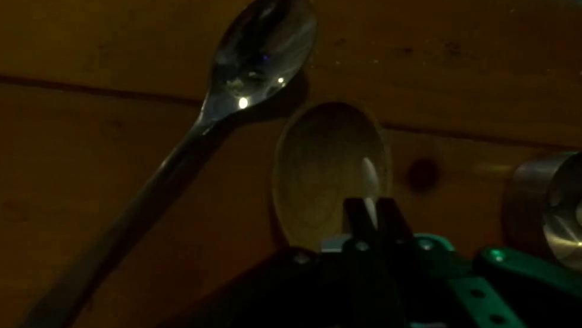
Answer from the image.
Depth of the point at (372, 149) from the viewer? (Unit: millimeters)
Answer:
189mm
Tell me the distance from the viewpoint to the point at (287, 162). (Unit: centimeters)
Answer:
18.2cm
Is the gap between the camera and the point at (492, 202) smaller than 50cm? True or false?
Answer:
true
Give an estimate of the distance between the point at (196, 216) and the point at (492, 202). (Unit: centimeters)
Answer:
14.6cm
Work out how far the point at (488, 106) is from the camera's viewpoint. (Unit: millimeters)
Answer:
220mm
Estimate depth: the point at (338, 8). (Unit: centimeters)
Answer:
19.9cm
